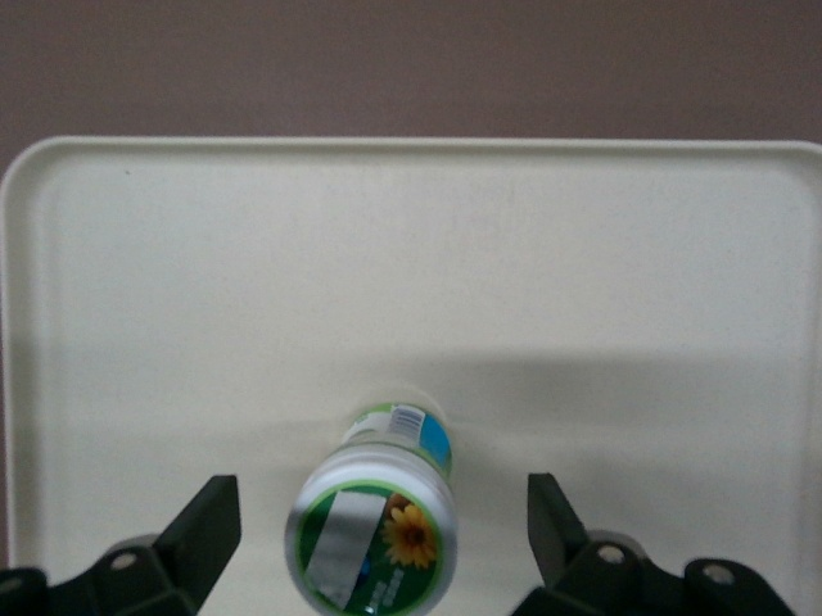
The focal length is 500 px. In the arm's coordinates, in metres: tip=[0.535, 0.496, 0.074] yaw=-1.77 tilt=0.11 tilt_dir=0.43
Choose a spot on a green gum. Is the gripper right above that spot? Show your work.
Green gum: pixel (375, 530)
Where the gripper would land: (386, 477)
Error right in the image ≈ -0.003 m
Error up in the image ≈ -0.016 m
Image right, in the arm's axes = (cos(yaw), sin(yaw)) = (cos(-1.77), sin(-1.77)) = (-0.198, -0.980)
Image up, in the arm's axes = (-sin(yaw), cos(yaw)) = (0.980, -0.198)
Move = error right * image right + error up * image up = -0.003 * (-0.198, -0.980) + (-0.016) * (0.980, -0.198) = (-0.015, 0.006) m
New position = tip + move = (0.535, 0.496) + (-0.015, 0.006) = (0.520, 0.502) m
Length of the move = sqrt((-0.015)^2 + 0.006^2) = 0.016 m
Lined up (within 0.02 m)? 0.016 < 0.02, so yes
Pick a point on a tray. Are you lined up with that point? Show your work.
Tray: pixel (156, 256)
Where the gripper would land: (386, 477)
Error right in the image ≈ -0.121 m
Error up in the image ≈ 0.078 m
Image right, in the arm's axes = (cos(yaw), sin(yaw)) = (cos(-1.77), sin(-1.77)) = (-0.198, -0.980)
Image up, in the arm's axes = (-sin(yaw), cos(yaw)) = (0.980, -0.198)
Move = error right * image right + error up * image up = -0.121 * (-0.198, -0.980) + 0.078 * (0.980, -0.198) = (0.100, 0.103) m
New position = tip + move = (0.535, 0.496) + (0.100, 0.103) = (0.635, 0.599) m
Length of the move = sqrt(0.100^2 + 0.103^2) = 0.144 m
Lined up (within 0.02 m)? 0.144 >= 0.02, so no
